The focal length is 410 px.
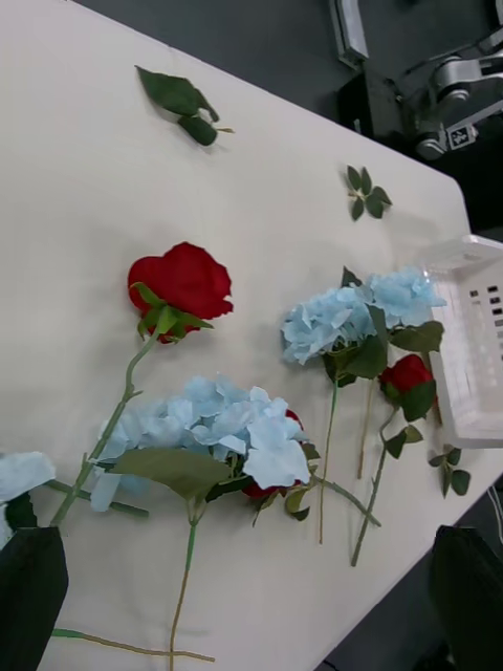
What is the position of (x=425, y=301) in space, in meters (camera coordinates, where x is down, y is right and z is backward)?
(-0.046, 0.239, -0.555)

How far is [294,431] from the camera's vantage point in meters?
0.330

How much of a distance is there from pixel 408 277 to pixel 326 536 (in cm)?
35.2

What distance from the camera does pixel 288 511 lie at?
1.539 feet

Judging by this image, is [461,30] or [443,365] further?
[461,30]

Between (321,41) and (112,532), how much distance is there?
8.591ft

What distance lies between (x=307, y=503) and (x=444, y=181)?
2.849 ft

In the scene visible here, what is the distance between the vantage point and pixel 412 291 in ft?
1.812

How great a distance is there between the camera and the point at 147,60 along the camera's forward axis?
442 mm

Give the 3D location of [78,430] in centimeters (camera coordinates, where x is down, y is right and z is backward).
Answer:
(7.7, -13.9, -33.2)

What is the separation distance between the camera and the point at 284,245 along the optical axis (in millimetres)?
546

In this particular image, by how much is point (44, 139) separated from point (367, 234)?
512 millimetres

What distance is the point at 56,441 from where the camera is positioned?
12.56 inches

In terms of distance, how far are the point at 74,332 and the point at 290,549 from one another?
33.5 cm

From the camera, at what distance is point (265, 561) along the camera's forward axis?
17.20 inches

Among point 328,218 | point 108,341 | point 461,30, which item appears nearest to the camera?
point 108,341

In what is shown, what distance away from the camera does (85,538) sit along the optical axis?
12.65 inches

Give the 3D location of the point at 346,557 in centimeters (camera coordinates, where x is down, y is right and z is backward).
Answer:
(28.5, 12.5, -52.5)

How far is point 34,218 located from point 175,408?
197 mm

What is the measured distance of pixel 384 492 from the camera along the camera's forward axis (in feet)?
1.985

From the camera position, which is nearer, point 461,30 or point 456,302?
point 456,302

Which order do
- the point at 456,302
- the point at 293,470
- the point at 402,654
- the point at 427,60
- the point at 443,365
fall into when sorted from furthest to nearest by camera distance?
the point at 427,60, the point at 402,654, the point at 456,302, the point at 443,365, the point at 293,470

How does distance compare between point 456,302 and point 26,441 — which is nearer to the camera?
point 26,441
